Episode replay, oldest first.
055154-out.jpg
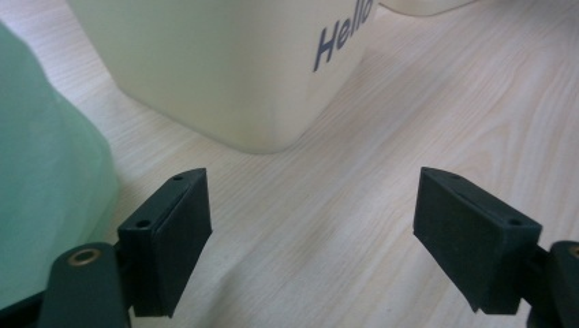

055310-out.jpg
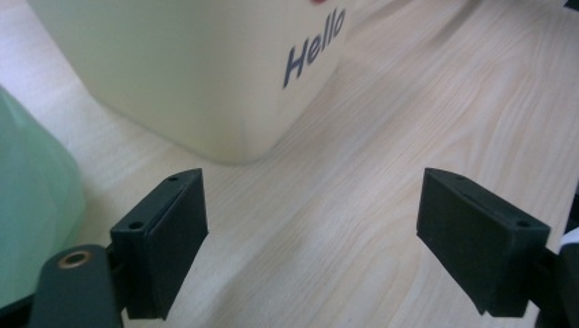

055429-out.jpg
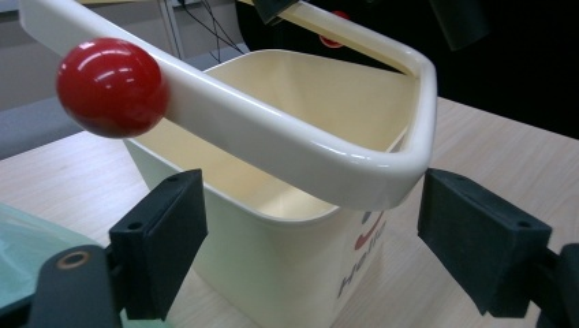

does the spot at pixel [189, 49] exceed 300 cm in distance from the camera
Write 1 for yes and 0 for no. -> 0
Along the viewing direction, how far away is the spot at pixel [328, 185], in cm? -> 8.8 cm.
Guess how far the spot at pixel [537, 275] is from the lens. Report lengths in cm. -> 6.3 cm.
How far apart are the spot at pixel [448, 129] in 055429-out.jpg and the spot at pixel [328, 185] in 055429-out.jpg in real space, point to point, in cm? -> 39.0 cm.
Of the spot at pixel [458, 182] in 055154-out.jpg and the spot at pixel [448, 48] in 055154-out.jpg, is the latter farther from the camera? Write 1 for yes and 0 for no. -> 1
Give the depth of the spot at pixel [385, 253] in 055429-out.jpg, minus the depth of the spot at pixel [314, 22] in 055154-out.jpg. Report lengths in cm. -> 14.5 cm.
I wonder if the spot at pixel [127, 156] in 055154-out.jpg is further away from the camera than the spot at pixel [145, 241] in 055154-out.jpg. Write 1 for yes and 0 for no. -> 1
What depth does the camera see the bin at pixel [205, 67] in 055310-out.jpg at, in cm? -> 11.5 cm.
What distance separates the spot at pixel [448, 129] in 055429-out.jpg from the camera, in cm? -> 41.2 cm.
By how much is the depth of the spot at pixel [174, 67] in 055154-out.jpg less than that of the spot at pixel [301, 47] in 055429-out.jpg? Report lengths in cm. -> 126.5 cm.
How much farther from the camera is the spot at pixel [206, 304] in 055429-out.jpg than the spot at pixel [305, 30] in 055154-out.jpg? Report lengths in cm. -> 11.9 cm.
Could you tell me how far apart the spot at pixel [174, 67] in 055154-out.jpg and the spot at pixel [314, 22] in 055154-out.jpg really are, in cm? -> 7.0 cm.
